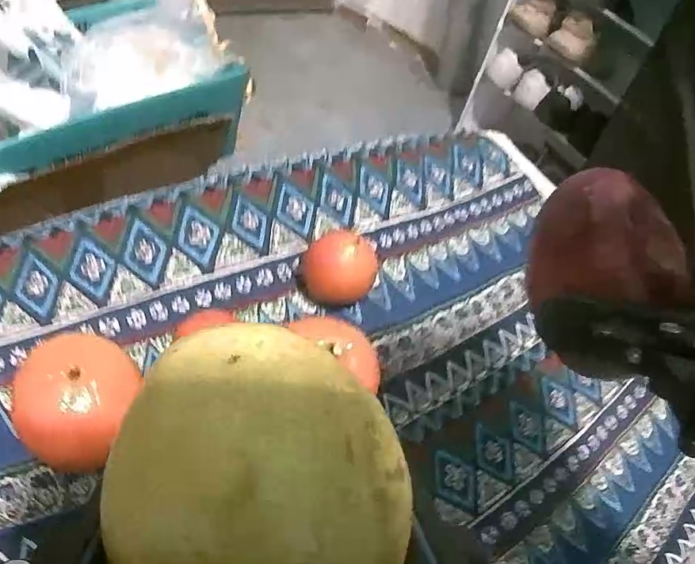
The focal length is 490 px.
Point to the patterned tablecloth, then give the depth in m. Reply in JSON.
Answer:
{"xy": [498, 449], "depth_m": 0.283}

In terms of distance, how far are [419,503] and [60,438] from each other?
6.18 inches

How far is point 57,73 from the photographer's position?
16.29 inches

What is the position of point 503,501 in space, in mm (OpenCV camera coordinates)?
(98, 125, 259)

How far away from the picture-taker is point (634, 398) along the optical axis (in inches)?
13.07

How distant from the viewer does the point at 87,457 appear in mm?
177

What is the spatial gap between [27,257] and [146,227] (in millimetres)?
78

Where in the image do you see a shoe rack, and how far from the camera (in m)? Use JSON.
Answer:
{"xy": [576, 29], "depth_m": 0.906}

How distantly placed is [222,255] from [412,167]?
0.609ft

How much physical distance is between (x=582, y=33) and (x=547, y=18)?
96mm

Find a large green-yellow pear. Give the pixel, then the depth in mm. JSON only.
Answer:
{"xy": [254, 504], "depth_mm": 67}

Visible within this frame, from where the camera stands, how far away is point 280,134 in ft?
3.464

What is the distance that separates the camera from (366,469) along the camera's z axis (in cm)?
7.9

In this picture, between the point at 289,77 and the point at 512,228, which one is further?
the point at 289,77

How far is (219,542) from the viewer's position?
6.4 cm

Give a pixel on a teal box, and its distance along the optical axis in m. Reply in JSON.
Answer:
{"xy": [101, 132], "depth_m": 0.414}

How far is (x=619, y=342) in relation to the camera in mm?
124

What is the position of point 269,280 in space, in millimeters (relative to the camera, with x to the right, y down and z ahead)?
(-49, -1, 309)

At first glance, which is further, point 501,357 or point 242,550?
point 501,357

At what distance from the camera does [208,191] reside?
31.6 cm

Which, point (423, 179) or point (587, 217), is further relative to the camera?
point (423, 179)
